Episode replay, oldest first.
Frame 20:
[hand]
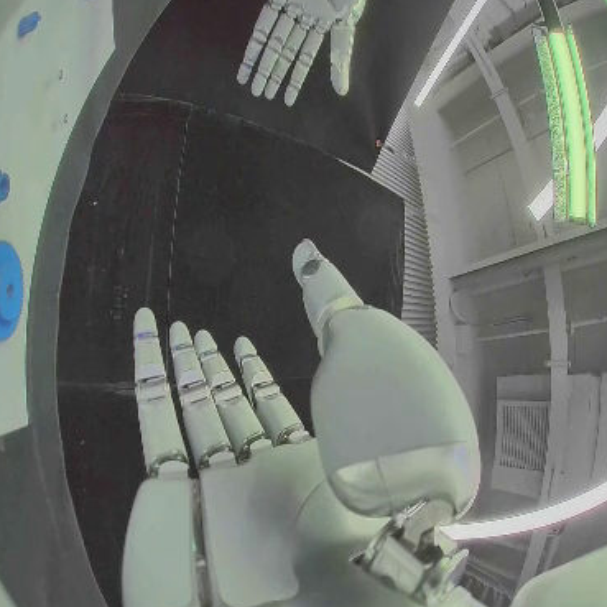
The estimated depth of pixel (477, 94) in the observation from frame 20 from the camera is 1.51 m.
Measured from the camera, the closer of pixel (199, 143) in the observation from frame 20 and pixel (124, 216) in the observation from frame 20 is pixel (124, 216) in the observation from frame 20.
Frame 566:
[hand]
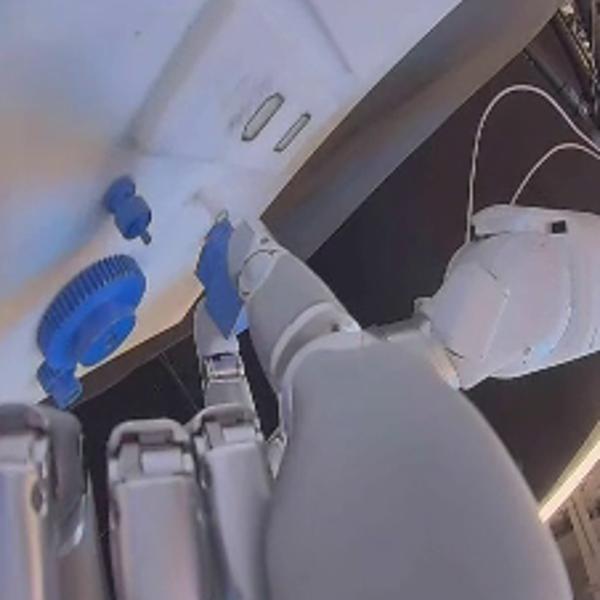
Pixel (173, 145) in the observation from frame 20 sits 0.63 m from the camera.
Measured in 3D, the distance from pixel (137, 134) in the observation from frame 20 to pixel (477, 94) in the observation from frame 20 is 2.92 m.
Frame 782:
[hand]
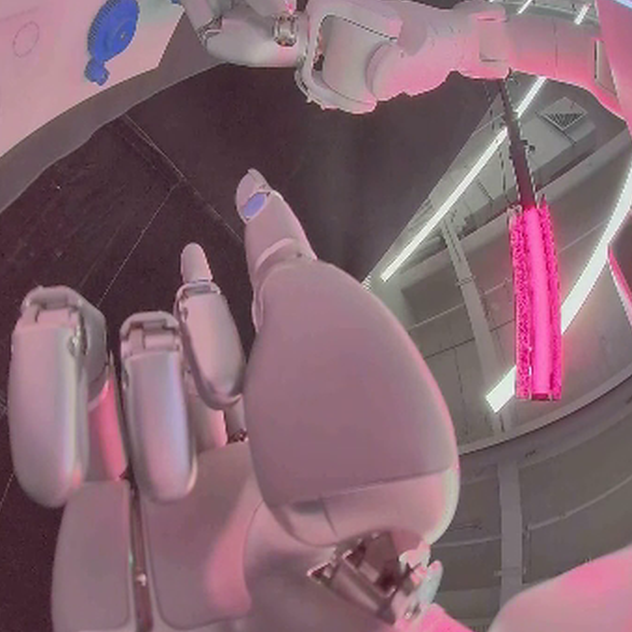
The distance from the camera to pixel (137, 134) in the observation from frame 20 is 0.55 m.
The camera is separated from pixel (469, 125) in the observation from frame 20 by 1.72 m.
